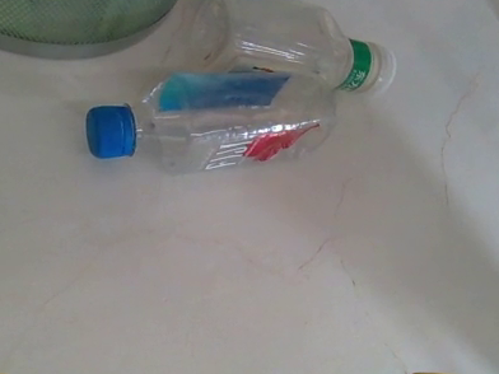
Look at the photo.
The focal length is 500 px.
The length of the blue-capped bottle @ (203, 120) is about six inches.
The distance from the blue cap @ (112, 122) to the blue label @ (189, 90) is two inches.
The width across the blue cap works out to one inch.
